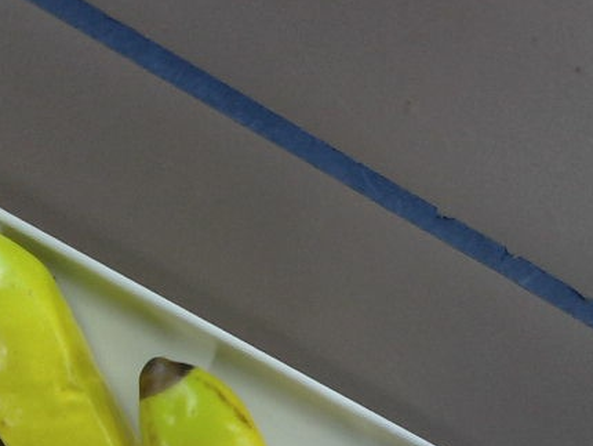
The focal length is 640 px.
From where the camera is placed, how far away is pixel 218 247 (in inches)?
8.68

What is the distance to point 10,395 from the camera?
0.587ft

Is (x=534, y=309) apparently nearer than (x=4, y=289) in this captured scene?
No

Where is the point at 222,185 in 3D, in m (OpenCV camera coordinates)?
(-0.026, -0.013, 0.223)

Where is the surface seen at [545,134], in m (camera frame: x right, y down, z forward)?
(0.094, -0.033, 0.245)

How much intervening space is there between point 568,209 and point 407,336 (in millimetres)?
80

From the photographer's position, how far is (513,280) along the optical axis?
237mm

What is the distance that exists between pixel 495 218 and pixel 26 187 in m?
0.17

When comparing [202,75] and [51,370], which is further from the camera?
[202,75]

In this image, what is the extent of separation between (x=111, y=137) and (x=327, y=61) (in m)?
0.08

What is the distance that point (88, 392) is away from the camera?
184 mm

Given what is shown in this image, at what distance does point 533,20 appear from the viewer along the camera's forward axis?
24.9cm

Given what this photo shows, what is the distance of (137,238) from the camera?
21.6cm

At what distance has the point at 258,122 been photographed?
227 millimetres

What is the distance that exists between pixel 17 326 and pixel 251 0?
135mm

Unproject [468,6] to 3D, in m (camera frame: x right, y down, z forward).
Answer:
(0.064, -0.081, 0.245)

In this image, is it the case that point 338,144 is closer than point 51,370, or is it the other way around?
point 51,370

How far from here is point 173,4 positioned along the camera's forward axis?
0.742ft

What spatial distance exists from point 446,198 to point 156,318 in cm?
11.2

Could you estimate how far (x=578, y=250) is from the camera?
0.24 metres
